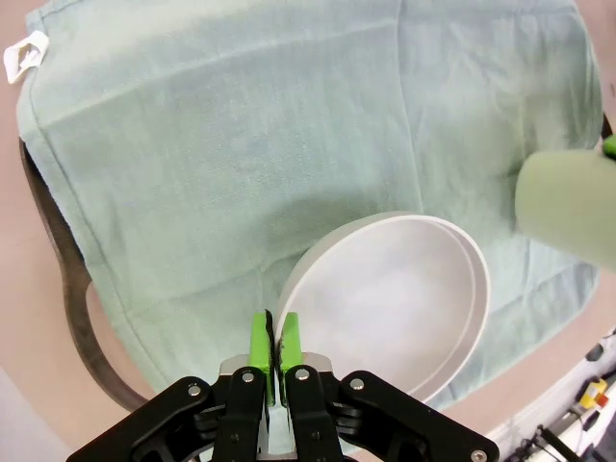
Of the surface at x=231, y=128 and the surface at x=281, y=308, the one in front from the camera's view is the surface at x=281, y=308.
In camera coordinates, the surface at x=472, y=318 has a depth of 18 cm.
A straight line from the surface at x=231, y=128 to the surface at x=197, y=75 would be 3 cm long.
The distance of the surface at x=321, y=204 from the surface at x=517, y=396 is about 34 cm.
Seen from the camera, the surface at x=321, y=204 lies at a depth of 19 cm.
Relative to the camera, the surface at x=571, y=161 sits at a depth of 16 cm.
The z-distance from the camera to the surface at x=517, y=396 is 32 cm.
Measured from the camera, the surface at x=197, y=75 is 15 cm away.
